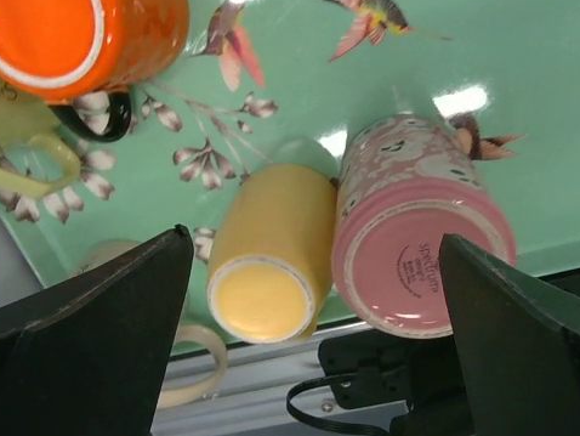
- Q: lateral offset of the green tray at (550, 49) from the end effector's fingertips. No need to be exact. Say it as you would aloud.
- Right: fourteen centimetres.
- Measured only along the gripper's pointing direction, how far away from the fingertips is the green tray at (550, 49)? No need to be exact. Say it as you would aloud.
- Seventeen centimetres.
